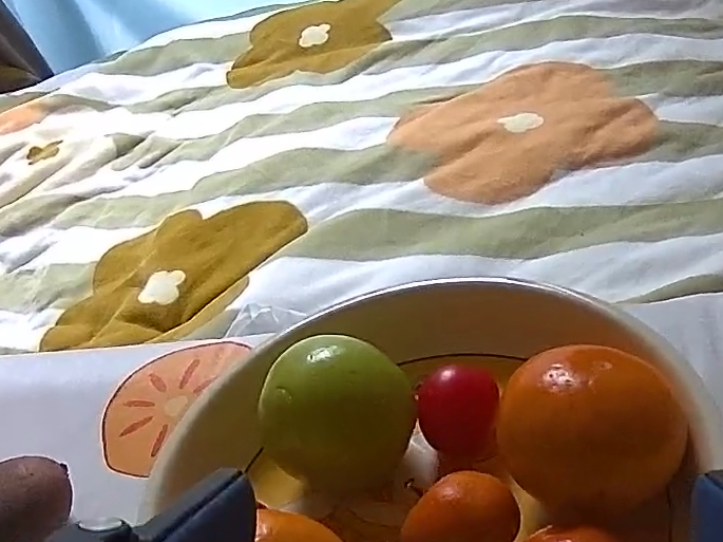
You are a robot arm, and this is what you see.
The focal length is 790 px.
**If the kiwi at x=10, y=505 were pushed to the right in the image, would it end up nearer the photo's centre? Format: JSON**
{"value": "yes"}

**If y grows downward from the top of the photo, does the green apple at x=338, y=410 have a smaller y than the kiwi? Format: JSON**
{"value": "yes"}

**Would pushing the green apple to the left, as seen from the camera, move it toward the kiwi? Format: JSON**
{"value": "yes"}

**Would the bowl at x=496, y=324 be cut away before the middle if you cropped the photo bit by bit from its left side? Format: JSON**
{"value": "no"}

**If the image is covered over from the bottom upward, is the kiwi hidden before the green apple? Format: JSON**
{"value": "yes"}

